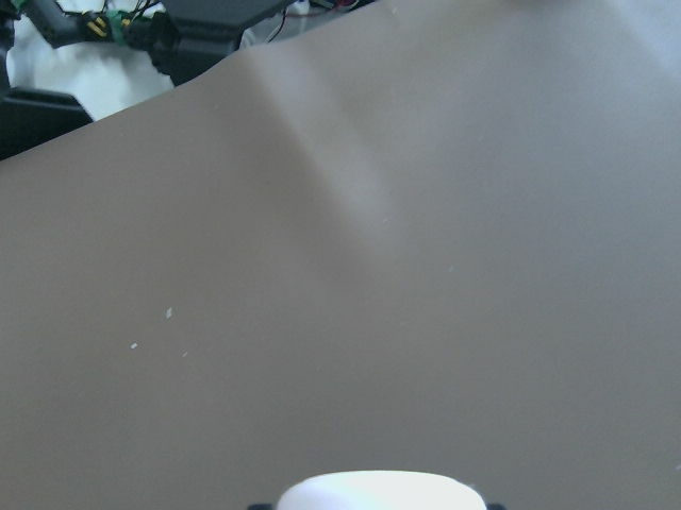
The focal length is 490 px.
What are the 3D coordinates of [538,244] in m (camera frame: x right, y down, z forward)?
(0.165, -0.011, 0.413)

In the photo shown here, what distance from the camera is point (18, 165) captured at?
17.64 inches

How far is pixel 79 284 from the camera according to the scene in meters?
0.41

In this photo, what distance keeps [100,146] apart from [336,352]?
28.7 cm

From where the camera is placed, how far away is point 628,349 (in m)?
0.38

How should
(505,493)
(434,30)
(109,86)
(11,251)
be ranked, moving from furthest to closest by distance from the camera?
(109,86) > (434,30) > (11,251) > (505,493)

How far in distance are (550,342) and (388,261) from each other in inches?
5.56

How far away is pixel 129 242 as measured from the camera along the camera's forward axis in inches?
16.59

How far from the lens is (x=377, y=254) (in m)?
0.41

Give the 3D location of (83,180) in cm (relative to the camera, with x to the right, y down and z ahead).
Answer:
(-23.0, -7.0, 44.1)

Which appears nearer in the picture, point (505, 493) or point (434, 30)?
point (505, 493)

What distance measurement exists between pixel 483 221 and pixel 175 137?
286mm

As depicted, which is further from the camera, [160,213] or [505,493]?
[160,213]

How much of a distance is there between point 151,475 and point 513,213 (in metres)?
0.35

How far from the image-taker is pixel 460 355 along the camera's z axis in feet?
1.26

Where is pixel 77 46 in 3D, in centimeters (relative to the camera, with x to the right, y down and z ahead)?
(-29.9, -24.1, 55.9)

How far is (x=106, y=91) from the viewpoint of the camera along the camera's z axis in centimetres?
54.1

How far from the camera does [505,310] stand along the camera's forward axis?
396 mm

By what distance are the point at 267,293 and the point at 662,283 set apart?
32.1cm

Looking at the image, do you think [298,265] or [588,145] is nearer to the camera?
[298,265]

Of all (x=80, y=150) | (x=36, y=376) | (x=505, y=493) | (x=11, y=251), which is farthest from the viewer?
(x=80, y=150)

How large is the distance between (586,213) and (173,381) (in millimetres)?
367

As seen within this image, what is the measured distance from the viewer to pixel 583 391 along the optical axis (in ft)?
1.23
